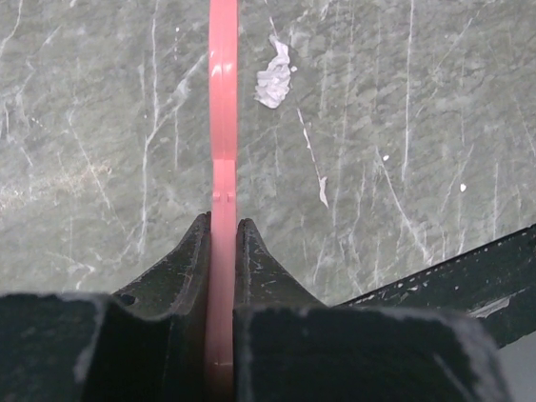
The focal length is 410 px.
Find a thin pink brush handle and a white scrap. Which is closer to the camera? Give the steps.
Thin pink brush handle: pixel (223, 28), depth: about 13.9 cm
White scrap: pixel (273, 78), depth: about 41.5 cm
Depths: 13.9 < 41.5
Answer: thin pink brush handle
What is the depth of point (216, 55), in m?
0.138
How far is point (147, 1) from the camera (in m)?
0.410
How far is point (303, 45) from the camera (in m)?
0.446
